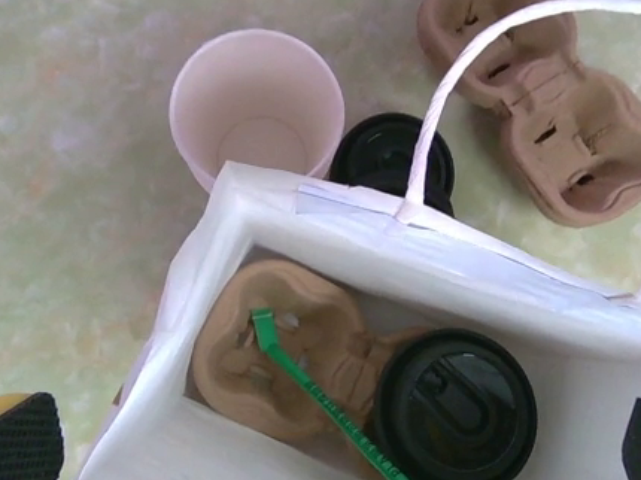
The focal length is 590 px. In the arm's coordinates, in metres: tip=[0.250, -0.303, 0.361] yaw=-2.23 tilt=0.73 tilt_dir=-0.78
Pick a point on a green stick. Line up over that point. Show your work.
Green stick: pixel (266, 331)
Where the gripper would land: (293, 345)
Offset right in the image ≈ -0.020 m
Offset up in the image ≈ 0.009 m
Image right, in the arm's axes = (cos(yaw), sin(yaw)) = (cos(-2.23), sin(-2.23)) = (-0.612, -0.790)
Image up, in the arm's axes = (-sin(yaw), cos(yaw)) = (0.790, -0.612)
Move = offset right × image right + offset up × image up = -0.020 × (-0.612, -0.790) + 0.009 × (0.790, -0.612) = (0.019, 0.010) m
Target = tip + move = (0.250, -0.303) + (0.019, 0.010) = (0.269, -0.293) m
Length of the move = √(0.019² + 0.010²) = 0.021 m
Lined up already (within 0.02 m)? 0.021 ≥ 0.02, so no
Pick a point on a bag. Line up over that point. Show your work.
Bag: pixel (173, 470)
Where the gripper would land: (293, 345)
Offset right in the image ≈ -0.049 m
Offset up in the image ≈ -0.044 m
Image right, in the arm's axes = (cos(yaw), sin(yaw)) = (cos(-2.23), sin(-2.23)) = (-0.612, -0.790)
Image up, in the arm's axes = (-sin(yaw), cos(yaw)) = (0.790, -0.612)
Move = offset right × image right + offset up × image up = -0.049 × (-0.612, -0.790) + (-0.044) × (0.790, -0.612) = (-0.005, 0.066) m
Target = tip + move = (0.250, -0.303) + (-0.005, 0.066) = (0.245, -0.237) m
Length of the move = √((-0.005)² + 0.066²) = 0.066 m
Lined up already (within 0.02 m)? 0.066 ≥ 0.02, so no
